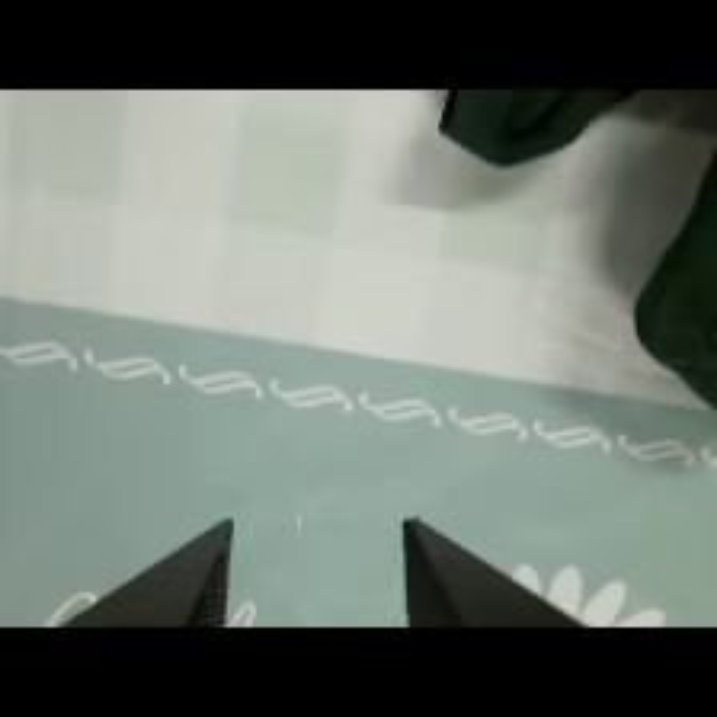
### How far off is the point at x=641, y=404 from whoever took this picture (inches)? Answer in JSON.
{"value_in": 12}

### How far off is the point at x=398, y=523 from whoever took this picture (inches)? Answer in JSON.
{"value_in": 12}

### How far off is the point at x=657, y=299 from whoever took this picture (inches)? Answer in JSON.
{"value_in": 11}

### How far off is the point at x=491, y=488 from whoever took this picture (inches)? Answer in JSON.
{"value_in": 12}

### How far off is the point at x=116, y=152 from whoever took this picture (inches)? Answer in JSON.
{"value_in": 10}

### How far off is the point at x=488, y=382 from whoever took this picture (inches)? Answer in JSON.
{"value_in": 12}

